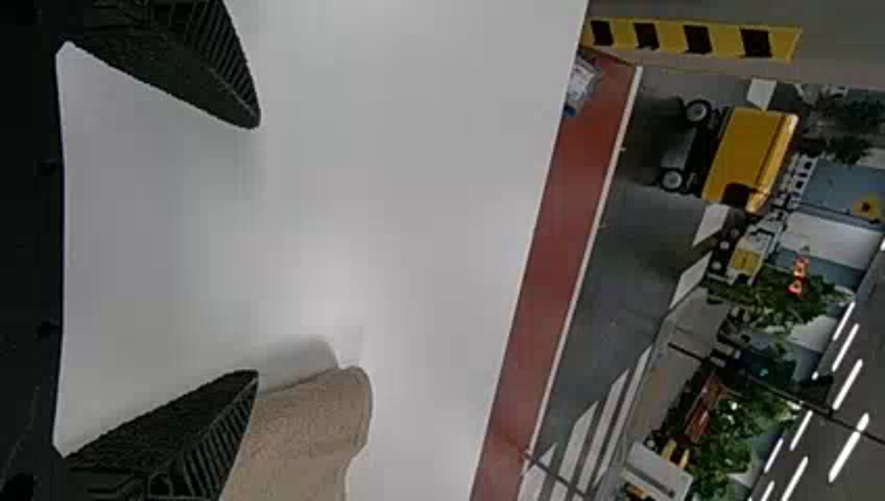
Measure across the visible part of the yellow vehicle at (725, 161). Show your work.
Actual size ≈ 71.0 cm
Edge pixels: (715, 201), (740, 106)
Size in pixels = √((740 - 715)² + (201 - 106)²) = 98 px
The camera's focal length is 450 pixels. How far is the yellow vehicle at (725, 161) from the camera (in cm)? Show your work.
Depth = focal length × actual size / size in pixels = 450 × 71.0 / 98 = 326.0 cm
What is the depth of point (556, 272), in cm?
278.6
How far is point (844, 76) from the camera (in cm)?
171.2
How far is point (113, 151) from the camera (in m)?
0.188
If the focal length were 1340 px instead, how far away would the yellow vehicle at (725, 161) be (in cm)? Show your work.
Depth = focal length × actual size / size in pixels = 1340 × 71.0 / 98 = 970.8 cm
